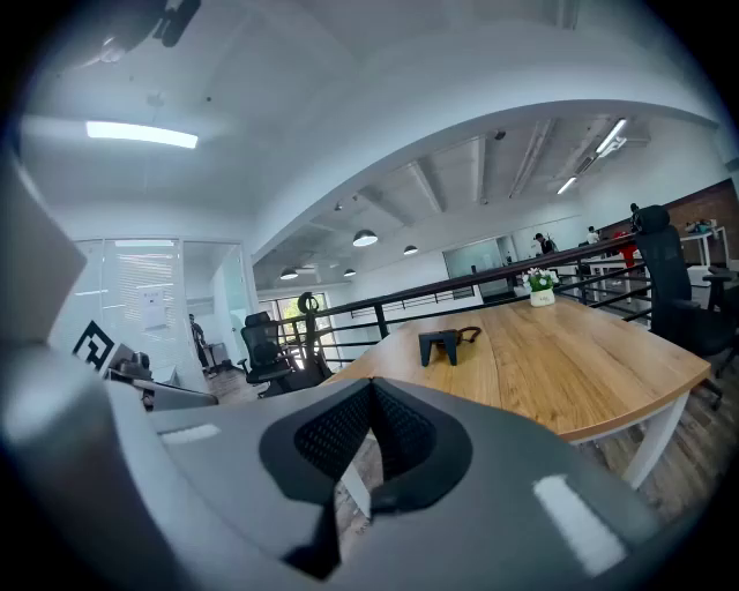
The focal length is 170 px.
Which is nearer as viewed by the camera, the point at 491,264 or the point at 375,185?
the point at 375,185

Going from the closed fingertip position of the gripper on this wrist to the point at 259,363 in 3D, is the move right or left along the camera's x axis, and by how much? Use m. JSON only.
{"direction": "left", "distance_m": 1.572}

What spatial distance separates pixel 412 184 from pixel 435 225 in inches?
94.24

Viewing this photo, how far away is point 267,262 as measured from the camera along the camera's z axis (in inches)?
201.52

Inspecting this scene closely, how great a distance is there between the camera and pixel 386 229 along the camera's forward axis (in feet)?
20.51

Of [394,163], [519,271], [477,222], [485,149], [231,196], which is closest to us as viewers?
[519,271]

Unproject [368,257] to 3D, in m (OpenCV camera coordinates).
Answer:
(-0.191, -1.451, 7.268)

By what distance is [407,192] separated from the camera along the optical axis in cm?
452.5

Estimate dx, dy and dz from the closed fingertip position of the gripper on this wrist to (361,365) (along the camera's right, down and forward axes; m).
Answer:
(-0.040, 0.244, 0.575)

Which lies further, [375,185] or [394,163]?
[375,185]

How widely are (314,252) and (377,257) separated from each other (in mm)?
2514

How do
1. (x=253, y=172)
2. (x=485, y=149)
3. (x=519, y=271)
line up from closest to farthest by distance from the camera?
(x=519, y=271), (x=253, y=172), (x=485, y=149)

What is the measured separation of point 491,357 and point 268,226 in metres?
3.00

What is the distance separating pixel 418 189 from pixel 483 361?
5.19 meters

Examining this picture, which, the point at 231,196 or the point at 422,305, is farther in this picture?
the point at 422,305

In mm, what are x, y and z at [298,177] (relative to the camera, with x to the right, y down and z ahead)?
(-1006, -1548, 2001)

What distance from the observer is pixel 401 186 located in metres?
4.21

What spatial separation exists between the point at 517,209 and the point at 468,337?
677.1 centimetres

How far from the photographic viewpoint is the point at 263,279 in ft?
16.41

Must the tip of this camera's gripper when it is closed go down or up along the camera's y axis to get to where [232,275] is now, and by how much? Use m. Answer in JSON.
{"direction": "up", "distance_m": 0.359}

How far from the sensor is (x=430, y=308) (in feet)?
21.61

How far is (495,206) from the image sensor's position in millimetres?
5029

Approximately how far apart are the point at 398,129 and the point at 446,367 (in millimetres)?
1921

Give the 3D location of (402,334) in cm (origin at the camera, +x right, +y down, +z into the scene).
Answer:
(16.9, 24.4, 99.8)

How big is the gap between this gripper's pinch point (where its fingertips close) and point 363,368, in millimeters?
592

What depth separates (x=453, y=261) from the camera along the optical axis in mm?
6512

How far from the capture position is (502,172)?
3507mm
